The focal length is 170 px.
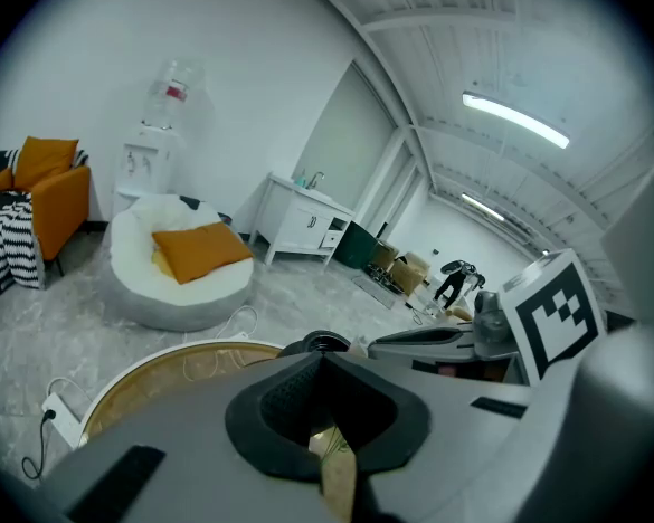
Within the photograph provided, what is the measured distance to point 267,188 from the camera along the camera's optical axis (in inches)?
60.78

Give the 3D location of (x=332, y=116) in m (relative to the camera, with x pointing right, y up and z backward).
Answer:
(0.077, 1.703, -1.637)

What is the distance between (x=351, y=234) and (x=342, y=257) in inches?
16.71

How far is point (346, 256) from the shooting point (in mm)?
2595

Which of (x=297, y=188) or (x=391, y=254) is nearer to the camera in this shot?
(x=297, y=188)

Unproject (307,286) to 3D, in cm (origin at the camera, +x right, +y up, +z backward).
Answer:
(-17.9, -23.8, -157.0)

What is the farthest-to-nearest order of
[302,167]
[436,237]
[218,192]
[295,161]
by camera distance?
[436,237], [302,167], [295,161], [218,192]

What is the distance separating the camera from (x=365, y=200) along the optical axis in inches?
111.40

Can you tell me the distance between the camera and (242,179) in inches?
53.63

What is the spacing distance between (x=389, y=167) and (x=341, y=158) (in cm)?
116.4

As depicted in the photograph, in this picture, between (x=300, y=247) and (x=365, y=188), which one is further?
(x=365, y=188)

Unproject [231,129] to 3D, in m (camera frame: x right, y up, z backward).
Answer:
(-0.756, 1.085, -1.051)

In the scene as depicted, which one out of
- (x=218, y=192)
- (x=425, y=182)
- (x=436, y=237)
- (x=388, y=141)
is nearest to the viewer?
(x=218, y=192)

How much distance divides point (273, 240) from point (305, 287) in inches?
20.75

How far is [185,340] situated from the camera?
1.952 ft

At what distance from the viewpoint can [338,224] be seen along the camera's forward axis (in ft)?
6.868

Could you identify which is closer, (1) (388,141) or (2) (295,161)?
(2) (295,161)

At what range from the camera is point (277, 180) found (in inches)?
57.11

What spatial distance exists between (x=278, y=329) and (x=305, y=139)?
179.0cm

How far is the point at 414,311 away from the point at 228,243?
8.322 feet

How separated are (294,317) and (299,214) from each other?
35.43 inches

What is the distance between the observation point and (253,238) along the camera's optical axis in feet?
5.659

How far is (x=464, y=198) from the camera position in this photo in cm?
335.4
